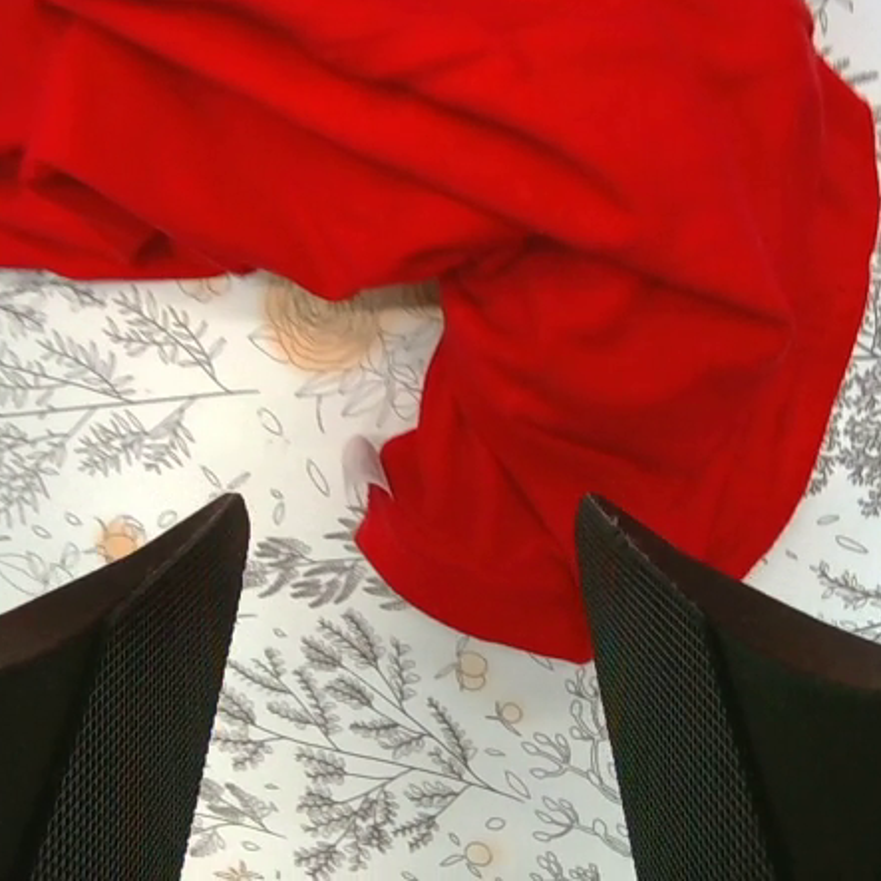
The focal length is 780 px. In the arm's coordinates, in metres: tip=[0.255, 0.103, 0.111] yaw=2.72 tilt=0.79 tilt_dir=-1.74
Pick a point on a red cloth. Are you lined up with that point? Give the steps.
Red cloth: at (589, 126)
Going straight down, the gripper lands at: (478, 451)
Offset right in the picture ~ 0.031 m
Offset up in the picture ~ 0.075 m
Picture right, in the arm's axes = (cos(yaw), sin(yaw)) = (cos(2.72), sin(2.72)) = (-0.912, 0.409)
Picture up, in the arm's axes = (-sin(yaw), cos(yaw)) = (-0.409, -0.912)
Move = offset right * picture right + offset up * picture up = 0.031 * (-0.912, 0.409) + 0.075 * (-0.409, -0.912) = (-0.059, -0.056) m
Target = tip + move = (0.255, 0.103) + (-0.059, -0.056) = (0.196, 0.047) m
Length of the move = sqrt((-0.059)**2 + (-0.056)**2) = 0.081 m
Lined up (within 0.02 m)? 0.081 >= 0.02, so no
